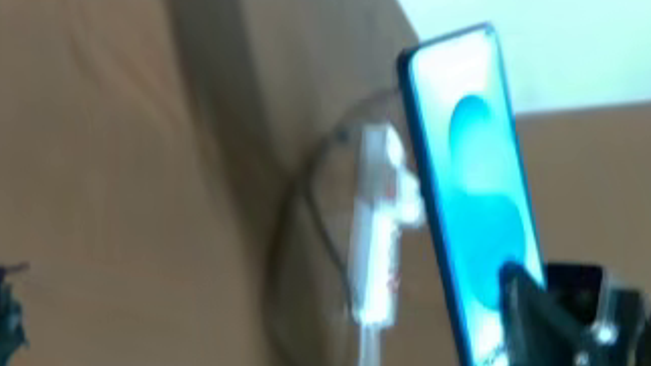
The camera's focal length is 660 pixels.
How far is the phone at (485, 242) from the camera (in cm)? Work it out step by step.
Real size ~ 15.3 cm
Opposite edges: (444, 37), (509, 362)
Apparent size = sqrt((509 - 444)**2 + (362 - 37)**2) = 331 px
Distance from the camera = focal length * real size / apparent size = 660 * 15.3 / 331 = 30.5 cm
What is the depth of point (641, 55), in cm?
93.4
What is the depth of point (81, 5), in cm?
35.1
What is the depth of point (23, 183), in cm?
31.1
